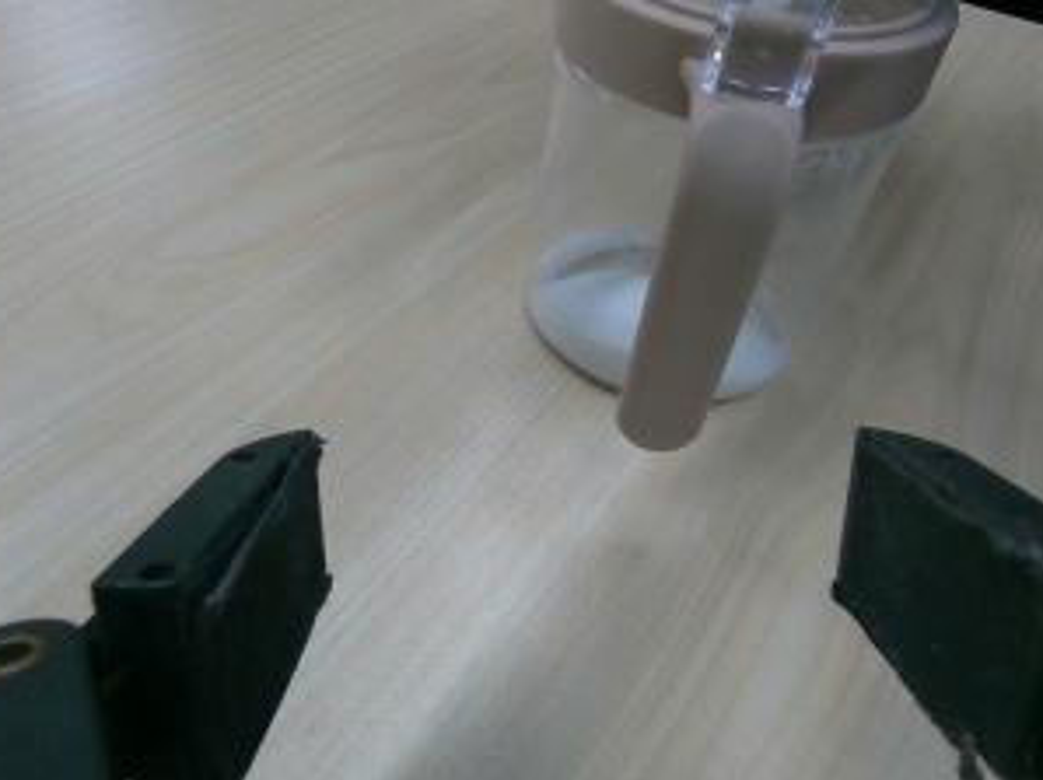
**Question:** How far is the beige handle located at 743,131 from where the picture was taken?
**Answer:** Around 11.7 cm.

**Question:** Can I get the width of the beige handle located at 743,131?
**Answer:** Looks like 1.7 cm.

